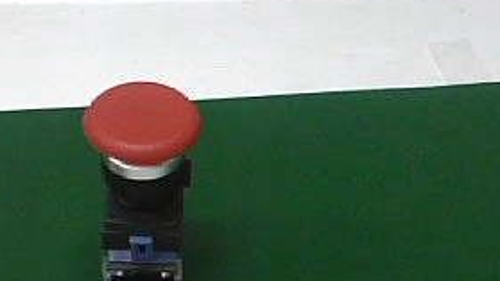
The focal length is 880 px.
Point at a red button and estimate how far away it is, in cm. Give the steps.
Location: (138, 122)
Edge pixels: (85, 124), (201, 124)
Apparent size = 201 − 85 = 116 px
True size ≈ 3.8 cm
Depth = focal length × true size / apparent size = 880 × 3.8 / 116 = 28.8 cm
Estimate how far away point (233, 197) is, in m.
0.37
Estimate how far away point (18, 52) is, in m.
0.54
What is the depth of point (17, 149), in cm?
38.2
